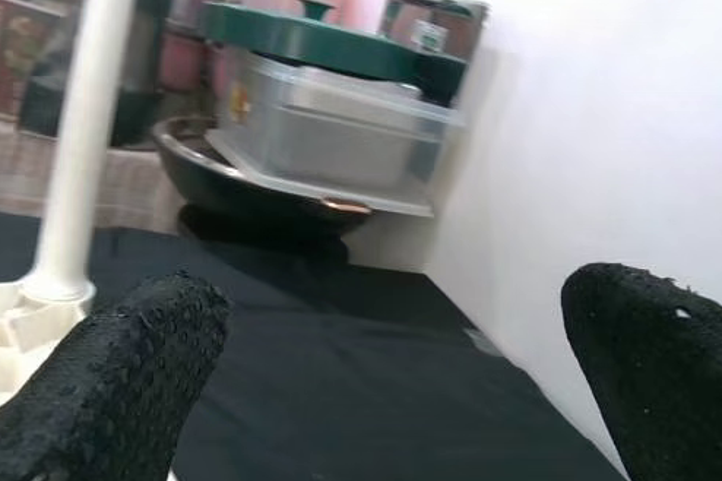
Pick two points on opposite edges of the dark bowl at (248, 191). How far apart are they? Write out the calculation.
Actual size ~ 27.7 cm
Edge pixels: (155, 142), (336, 237)
Apparent size = sqrt((336 - 155)**2 + (237 - 142)**2) = 204 px
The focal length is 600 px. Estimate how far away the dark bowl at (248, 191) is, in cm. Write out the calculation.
Depth = focal length * actual size / apparent size = 600 * 27.7 / 204 = 81.5 cm
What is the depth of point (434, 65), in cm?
79.0
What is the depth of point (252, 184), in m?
0.74
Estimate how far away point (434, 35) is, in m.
0.81
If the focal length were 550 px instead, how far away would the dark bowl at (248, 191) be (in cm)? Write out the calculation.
Depth = focal length * actual size / apparent size = 550 * 27.7 / 204 = 74.7 cm
